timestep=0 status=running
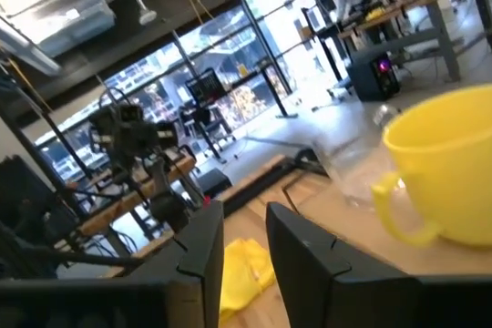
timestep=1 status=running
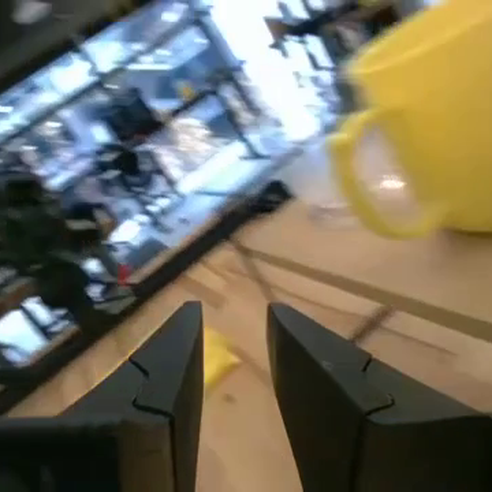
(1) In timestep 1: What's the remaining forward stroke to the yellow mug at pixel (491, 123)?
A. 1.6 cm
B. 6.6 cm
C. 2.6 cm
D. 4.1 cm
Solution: B
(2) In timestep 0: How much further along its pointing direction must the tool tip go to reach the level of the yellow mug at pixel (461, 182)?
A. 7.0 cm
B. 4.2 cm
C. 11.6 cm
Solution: A
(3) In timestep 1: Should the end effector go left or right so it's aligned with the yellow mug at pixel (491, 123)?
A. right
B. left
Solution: A
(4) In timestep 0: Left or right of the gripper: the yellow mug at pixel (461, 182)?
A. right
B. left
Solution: A
